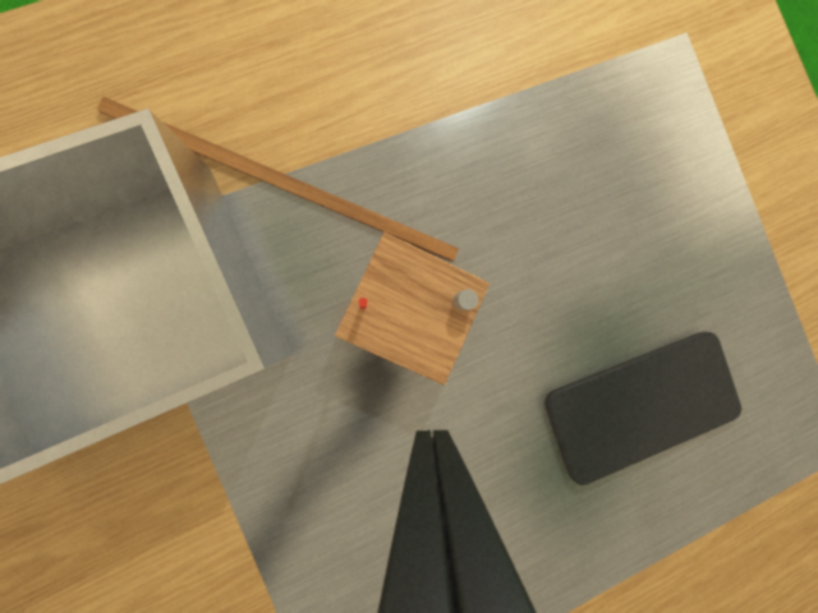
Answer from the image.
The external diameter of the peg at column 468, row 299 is 1.3 cm.
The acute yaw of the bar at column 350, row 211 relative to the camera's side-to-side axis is 22 degrees.
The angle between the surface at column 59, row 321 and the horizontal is 0 degrees.
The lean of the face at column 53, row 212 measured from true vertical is 0 degrees.
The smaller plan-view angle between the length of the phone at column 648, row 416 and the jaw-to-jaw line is 18 degrees.
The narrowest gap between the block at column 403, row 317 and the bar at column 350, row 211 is 0.7 cm.
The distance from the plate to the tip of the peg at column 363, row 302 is 6.7 cm.
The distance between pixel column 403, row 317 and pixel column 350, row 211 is 8.8 cm.
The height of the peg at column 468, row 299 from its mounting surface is 1.4 cm.
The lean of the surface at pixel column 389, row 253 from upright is 90 degrees.
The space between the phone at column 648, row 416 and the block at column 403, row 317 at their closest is 8.4 cm.
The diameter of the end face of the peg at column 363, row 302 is 0.4 cm.
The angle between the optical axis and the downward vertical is 7 degrees.
